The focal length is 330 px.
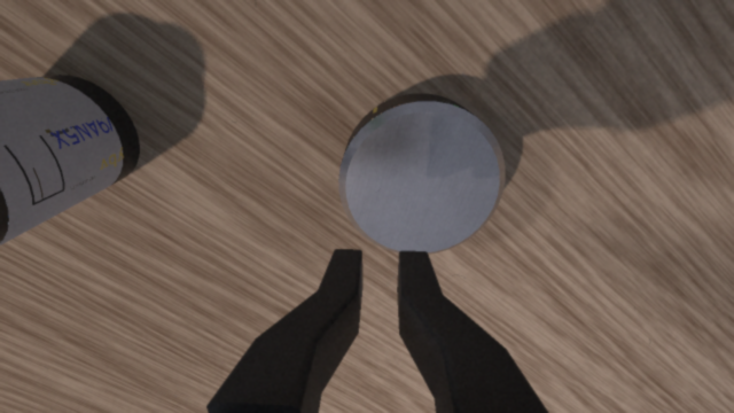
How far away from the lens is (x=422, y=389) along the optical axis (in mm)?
289

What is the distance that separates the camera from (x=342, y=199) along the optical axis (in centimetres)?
17.5

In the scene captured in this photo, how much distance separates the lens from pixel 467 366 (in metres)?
0.067

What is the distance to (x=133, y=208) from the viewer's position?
0.218 meters

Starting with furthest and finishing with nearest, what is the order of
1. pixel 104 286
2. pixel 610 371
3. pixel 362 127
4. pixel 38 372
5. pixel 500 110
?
pixel 38 372
pixel 610 371
pixel 104 286
pixel 500 110
pixel 362 127

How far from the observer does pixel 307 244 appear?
0.743 ft

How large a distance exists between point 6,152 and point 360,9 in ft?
0.523

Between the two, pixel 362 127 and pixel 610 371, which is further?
pixel 610 371

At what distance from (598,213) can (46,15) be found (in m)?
0.328

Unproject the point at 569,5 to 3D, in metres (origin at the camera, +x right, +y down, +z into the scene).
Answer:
(0.098, -0.097, 0.161)

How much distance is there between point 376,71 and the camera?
0.579 ft

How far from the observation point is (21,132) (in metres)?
0.135

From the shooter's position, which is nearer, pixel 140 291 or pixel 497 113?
pixel 497 113

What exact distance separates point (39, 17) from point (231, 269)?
171 mm

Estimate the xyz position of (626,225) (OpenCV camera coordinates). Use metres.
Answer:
(0.166, 0.012, 0.213)

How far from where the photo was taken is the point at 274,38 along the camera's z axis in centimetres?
17.1

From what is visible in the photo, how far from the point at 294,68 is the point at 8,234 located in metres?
0.143
